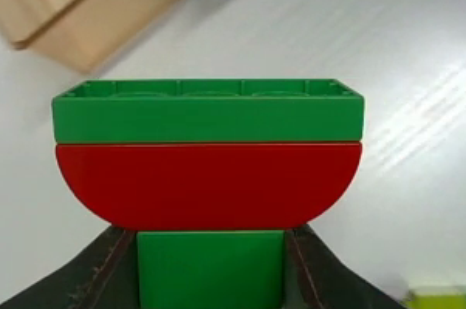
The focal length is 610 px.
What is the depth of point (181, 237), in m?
0.129
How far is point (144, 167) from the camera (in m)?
0.123
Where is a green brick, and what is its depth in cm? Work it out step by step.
Pixel: (195, 110)
Edges: (53, 111), (362, 109)
Size in pixels = sqrt((362 - 53)**2 + (111 - 109)**2) = 309 px
True size ~ 6.2 cm
Distance from the camera = focal length * true size / size in pixels = 610 * 6.2 / 309 = 12.2 cm
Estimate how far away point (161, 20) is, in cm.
31.0
